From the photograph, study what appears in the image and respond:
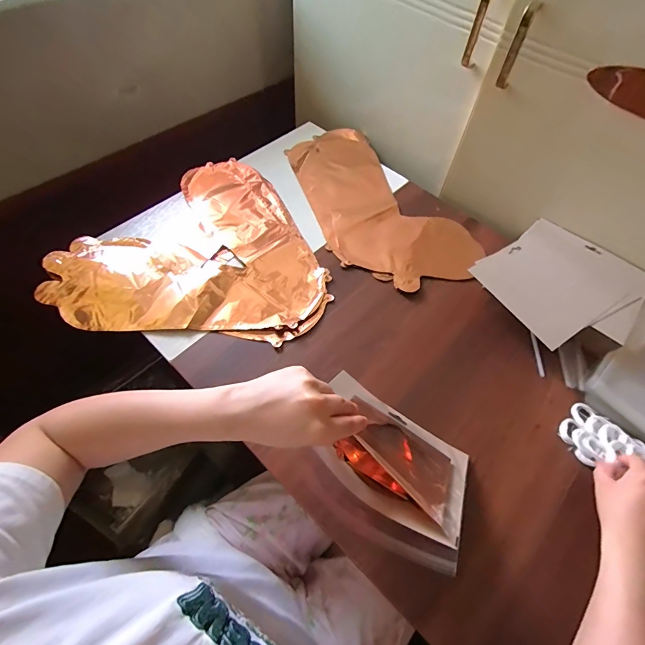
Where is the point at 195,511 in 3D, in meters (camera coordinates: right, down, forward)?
(-0.203, 0.301, 0.585)

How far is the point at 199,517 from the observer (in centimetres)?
56.6

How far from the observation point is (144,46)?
79.5 centimetres

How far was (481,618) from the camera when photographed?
381 millimetres

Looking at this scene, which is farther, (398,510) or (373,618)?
(373,618)

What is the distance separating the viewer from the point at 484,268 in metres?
0.58

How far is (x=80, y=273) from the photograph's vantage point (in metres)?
0.58

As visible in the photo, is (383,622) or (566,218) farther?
(566,218)

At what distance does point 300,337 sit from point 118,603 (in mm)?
360

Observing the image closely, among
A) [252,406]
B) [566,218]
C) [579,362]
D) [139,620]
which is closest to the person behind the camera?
[139,620]

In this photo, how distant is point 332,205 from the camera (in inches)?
27.85

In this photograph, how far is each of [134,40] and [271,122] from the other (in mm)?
389

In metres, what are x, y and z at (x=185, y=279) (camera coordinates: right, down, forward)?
(-0.218, -0.068, 0.583)

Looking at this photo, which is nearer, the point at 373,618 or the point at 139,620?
the point at 139,620

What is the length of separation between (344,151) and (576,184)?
490 millimetres

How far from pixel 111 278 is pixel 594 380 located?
0.73m

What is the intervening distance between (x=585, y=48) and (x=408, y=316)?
0.70 m

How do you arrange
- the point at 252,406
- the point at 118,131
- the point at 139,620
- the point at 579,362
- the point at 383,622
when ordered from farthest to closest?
the point at 118,131, the point at 579,362, the point at 383,622, the point at 252,406, the point at 139,620

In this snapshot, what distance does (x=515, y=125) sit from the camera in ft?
2.47

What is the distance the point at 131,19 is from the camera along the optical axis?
720mm

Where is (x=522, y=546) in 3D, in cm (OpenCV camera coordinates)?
(22.5, 25.2, 41.2)

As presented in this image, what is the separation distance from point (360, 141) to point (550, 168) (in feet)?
1.34

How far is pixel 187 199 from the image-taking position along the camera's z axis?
69.0 cm
